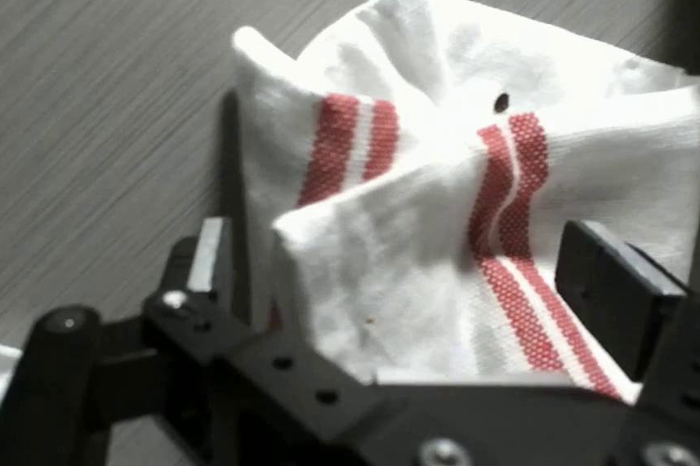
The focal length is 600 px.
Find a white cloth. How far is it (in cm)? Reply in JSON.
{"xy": [419, 189], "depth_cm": 17.7}
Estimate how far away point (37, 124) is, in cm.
21.2
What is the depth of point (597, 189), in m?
0.194
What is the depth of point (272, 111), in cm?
18.2
